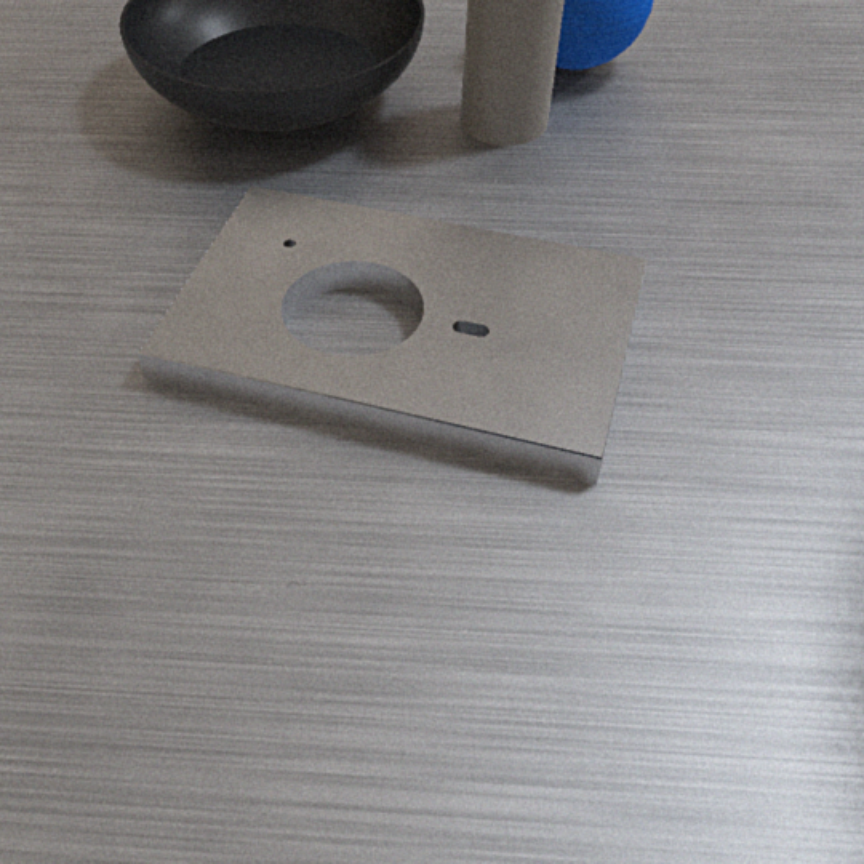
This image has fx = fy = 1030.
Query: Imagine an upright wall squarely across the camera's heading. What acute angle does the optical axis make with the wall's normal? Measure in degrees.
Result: 48°.
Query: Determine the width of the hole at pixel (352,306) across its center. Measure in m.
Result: 0.043m.
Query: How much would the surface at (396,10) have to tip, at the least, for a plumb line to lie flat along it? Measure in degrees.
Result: 28°.
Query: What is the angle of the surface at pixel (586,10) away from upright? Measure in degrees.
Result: 13°.
